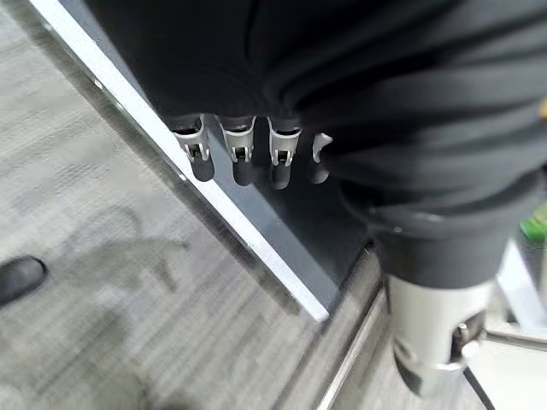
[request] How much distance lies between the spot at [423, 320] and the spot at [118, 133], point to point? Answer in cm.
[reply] It's about 68.4cm.
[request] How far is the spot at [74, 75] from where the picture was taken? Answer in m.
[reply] The camera is 0.556m from the spot at [74, 75].
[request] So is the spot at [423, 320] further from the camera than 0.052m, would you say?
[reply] Yep
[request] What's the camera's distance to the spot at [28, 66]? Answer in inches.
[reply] I'd say 20.3in.
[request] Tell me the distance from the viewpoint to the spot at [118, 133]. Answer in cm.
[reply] It's about 58.8cm away.
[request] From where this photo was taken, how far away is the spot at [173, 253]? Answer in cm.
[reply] Roughly 62.3cm from the viewpoint.
